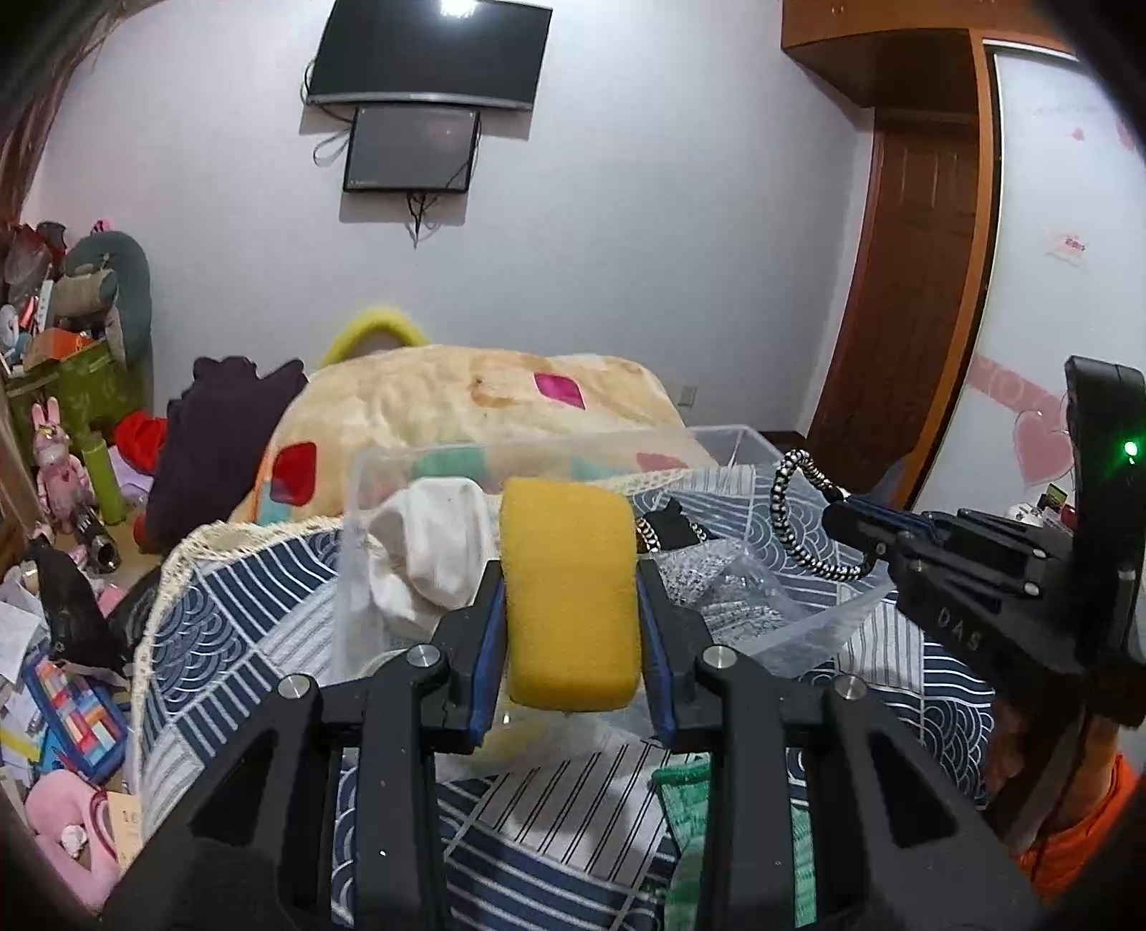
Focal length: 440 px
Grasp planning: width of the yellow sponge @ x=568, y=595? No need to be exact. 3 cm
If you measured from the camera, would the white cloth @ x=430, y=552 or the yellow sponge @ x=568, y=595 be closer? the yellow sponge
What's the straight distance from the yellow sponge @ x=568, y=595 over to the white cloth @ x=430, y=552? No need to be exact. 8 cm
